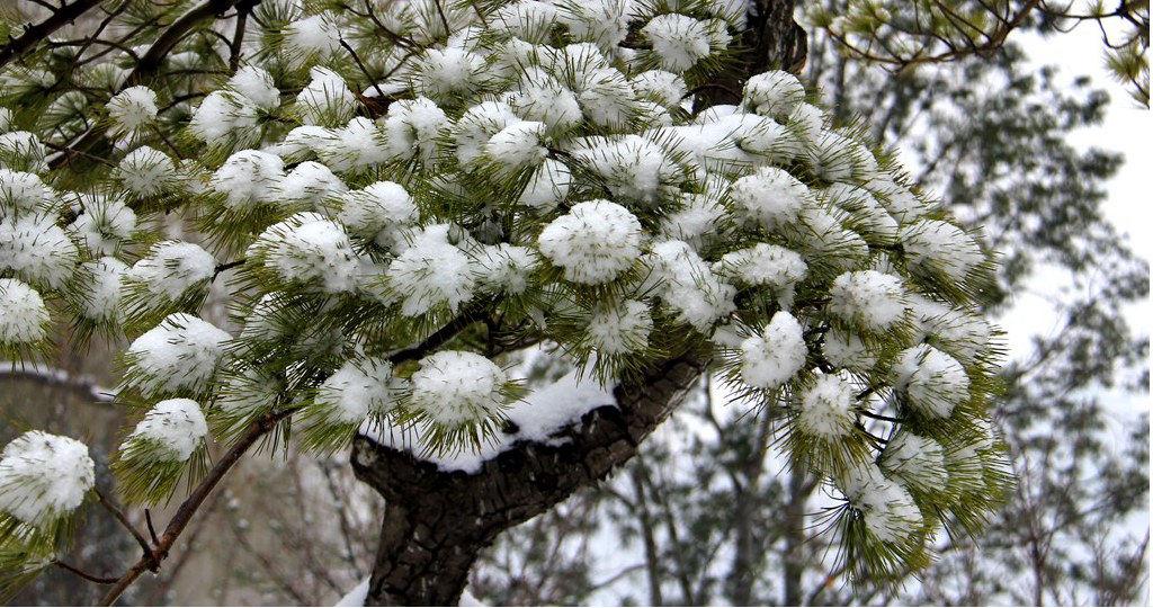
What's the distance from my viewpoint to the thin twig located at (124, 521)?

The depth is 1.34 meters.

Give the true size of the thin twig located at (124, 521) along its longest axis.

Estimated 0.09 meters.

